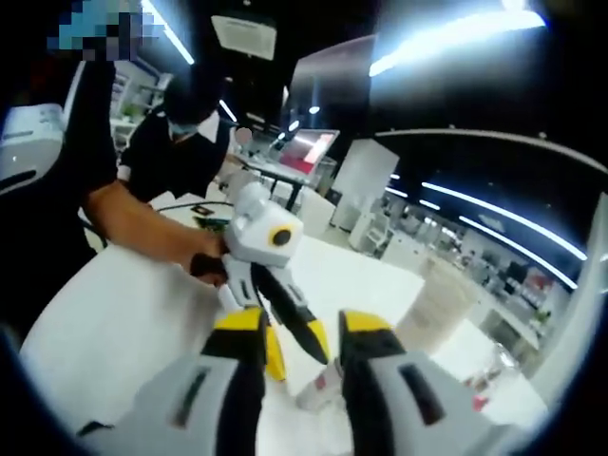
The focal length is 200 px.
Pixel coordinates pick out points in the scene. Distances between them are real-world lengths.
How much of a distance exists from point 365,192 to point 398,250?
251.3 centimetres

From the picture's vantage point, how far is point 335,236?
13.844 ft

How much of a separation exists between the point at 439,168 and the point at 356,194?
229.1cm

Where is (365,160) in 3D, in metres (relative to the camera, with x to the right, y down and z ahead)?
(1.585, -1.663, 4.764)

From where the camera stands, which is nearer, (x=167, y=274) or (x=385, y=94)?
(x=167, y=274)

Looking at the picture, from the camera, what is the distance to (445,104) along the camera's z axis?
1.874m

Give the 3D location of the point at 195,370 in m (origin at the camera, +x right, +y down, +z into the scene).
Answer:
(-0.040, 0.054, 0.051)

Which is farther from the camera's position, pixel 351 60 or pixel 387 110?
pixel 387 110

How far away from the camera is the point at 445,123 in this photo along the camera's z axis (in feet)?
7.486

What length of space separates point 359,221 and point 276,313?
4017mm

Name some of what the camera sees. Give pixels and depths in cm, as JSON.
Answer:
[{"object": "red-banded bottle", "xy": [320, 388], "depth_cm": 14.2}]

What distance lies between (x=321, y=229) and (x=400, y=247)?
4.451ft

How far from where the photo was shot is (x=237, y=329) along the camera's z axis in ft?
0.281

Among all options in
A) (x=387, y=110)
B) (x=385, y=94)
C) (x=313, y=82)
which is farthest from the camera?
(x=387, y=110)

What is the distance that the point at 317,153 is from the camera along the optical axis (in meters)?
0.796

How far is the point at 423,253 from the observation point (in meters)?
2.309

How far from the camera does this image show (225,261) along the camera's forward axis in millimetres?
192

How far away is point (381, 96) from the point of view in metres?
2.697
